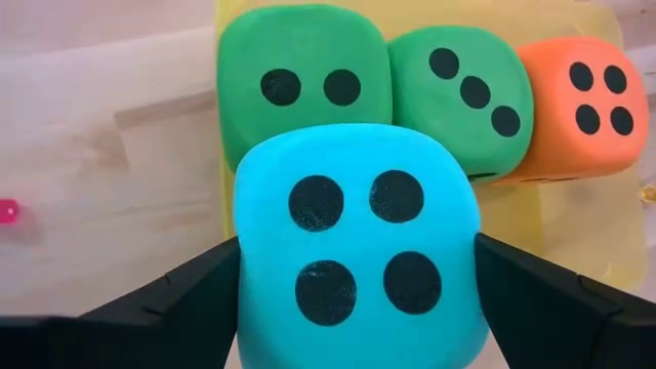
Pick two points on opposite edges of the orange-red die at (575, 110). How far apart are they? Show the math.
True size: about 7.7 cm
Edges: (575, 36), (575, 177)
Size in pixels = 177 - 36 = 141 px
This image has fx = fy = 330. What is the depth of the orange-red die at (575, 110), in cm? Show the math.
Distance = focal length * true size / size in pixels = 330 * 7.7 / 141 = 18.0 cm
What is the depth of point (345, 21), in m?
0.148
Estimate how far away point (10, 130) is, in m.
0.192
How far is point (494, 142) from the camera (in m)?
0.161
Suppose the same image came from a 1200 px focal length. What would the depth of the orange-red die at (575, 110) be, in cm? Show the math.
Distance = focal length * true size / size in pixels = 1200 * 7.7 / 141 = 65.5 cm
